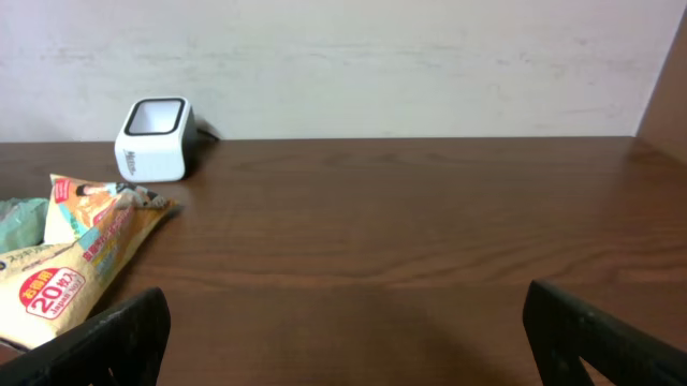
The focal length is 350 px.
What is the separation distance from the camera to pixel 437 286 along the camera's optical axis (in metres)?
0.319

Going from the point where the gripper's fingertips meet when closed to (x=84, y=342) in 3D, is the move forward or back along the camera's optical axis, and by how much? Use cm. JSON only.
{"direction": "back", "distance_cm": 2.8}

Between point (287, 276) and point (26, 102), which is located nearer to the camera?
point (287, 276)

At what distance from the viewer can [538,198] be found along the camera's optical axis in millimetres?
444

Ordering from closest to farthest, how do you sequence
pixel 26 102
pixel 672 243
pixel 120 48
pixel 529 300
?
1. pixel 529 300
2. pixel 672 243
3. pixel 120 48
4. pixel 26 102

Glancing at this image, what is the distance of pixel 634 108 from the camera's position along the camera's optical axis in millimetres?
601

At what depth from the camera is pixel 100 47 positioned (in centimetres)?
53.5

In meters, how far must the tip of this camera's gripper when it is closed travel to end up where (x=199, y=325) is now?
0.235

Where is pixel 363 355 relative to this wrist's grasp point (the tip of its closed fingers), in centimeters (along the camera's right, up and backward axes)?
(1.7, -8.8, -16.6)

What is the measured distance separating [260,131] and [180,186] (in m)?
0.181

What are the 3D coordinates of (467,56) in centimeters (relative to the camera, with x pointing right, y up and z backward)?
(20.3, 21.6, -55.2)

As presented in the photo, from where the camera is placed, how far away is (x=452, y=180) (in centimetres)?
48.6

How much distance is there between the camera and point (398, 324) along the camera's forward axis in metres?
0.284

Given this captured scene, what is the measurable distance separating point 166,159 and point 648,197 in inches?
25.07

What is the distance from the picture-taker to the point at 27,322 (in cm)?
24.0

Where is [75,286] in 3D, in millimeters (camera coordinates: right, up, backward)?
(-205, -74, -267)

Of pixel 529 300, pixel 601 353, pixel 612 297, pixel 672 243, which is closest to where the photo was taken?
pixel 601 353

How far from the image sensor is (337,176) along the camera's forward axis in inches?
19.71

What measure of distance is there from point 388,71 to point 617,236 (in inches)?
14.99

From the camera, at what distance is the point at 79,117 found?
590 mm

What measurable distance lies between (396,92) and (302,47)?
169 millimetres

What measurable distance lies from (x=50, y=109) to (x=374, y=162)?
0.551 meters

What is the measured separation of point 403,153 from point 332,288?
30.7 cm

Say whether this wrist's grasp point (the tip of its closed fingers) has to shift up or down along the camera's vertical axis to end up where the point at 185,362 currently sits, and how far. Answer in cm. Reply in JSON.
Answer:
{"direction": "down", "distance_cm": 9.3}

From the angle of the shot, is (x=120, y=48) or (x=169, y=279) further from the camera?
(x=120, y=48)

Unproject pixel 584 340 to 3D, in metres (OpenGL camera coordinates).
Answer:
(0.051, -0.031, -0.072)

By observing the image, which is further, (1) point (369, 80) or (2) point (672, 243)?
(1) point (369, 80)
